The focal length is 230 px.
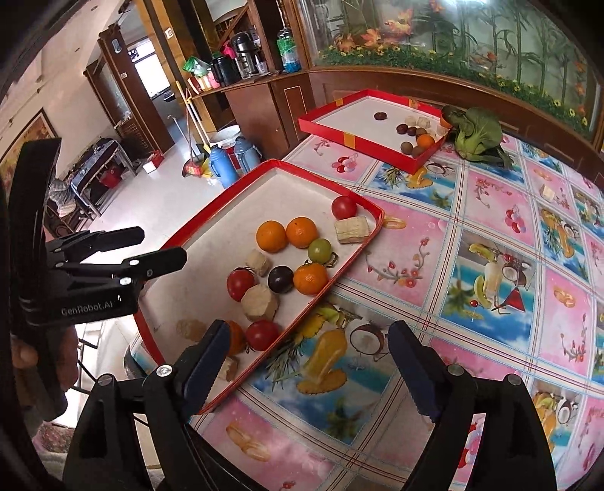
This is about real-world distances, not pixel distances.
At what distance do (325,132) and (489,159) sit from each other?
31.8 centimetres

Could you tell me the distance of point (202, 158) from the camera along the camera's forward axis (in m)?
1.98

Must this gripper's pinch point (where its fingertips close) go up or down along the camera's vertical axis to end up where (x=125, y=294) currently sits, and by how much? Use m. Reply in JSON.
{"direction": "up", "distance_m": 0.018}

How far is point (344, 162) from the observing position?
14.39 inches

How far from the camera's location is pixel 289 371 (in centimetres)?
20.4

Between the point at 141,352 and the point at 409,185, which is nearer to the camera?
the point at 141,352

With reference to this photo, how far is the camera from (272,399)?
0.19 metres

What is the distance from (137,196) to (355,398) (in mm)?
3003

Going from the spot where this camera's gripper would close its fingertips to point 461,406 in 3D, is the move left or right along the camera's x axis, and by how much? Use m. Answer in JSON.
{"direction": "right", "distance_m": 0.047}

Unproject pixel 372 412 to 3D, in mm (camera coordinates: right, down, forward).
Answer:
(57, 135, 168)

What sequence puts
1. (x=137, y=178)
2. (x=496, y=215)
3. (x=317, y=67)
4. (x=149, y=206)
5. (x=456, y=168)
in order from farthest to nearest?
(x=137, y=178) > (x=149, y=206) > (x=317, y=67) > (x=456, y=168) > (x=496, y=215)

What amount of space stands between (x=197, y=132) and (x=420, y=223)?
7.185ft

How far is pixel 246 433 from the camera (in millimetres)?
172

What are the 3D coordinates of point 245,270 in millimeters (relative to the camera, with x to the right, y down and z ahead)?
(-68, 11, 243)

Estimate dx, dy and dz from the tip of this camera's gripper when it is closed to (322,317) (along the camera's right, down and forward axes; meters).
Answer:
(0.013, 0.021, 0.101)

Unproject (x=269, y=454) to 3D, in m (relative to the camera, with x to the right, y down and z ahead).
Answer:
(-0.036, 0.179, 0.157)

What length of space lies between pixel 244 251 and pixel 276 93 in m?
1.32

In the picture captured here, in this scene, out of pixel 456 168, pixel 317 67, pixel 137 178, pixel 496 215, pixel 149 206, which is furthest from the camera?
pixel 137 178

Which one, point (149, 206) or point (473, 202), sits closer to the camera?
point (473, 202)

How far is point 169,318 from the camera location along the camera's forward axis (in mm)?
248

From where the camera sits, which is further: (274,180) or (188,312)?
(274,180)

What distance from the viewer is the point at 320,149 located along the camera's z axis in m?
0.39

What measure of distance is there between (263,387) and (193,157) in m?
2.39

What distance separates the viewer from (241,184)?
0.32 m

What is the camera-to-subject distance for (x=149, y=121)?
92.10 inches

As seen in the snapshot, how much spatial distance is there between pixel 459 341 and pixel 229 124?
7.289ft

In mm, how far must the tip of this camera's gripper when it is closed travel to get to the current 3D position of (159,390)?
89
